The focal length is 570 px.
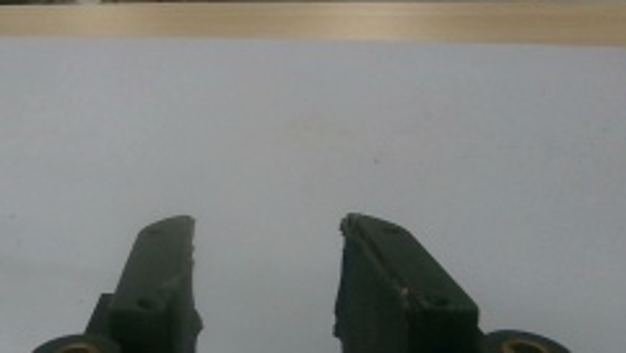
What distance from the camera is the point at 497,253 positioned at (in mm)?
233

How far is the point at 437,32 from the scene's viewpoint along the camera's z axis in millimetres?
401

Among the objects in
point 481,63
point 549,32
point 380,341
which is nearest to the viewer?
point 380,341

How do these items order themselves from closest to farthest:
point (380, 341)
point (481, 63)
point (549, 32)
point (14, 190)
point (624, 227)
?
point (380, 341), point (624, 227), point (14, 190), point (481, 63), point (549, 32)

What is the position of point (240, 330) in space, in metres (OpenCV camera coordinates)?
(-0.027, 0.058, 0.206)

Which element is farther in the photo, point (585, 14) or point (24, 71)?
point (585, 14)

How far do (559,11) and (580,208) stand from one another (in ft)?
0.688

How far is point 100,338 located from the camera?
0.068m

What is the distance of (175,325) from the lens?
74 mm

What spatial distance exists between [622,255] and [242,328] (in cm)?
14.5

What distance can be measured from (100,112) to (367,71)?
6.08 inches

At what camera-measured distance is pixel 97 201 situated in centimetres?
26.0

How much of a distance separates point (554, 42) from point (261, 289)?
26.4 centimetres

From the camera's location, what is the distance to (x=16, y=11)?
1.576ft

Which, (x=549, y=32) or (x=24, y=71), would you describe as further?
(x=549, y=32)

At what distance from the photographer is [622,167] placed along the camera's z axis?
268 millimetres

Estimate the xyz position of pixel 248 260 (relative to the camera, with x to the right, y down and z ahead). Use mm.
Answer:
(-27, 35, 231)

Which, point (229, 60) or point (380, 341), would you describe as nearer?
point (380, 341)

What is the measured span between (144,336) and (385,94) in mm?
260

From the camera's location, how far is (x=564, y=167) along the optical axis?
26.9cm

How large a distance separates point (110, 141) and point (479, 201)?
185 mm

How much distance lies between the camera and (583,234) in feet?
0.786

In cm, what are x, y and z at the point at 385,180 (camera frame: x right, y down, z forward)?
(3.2, 0.2, 26.6)
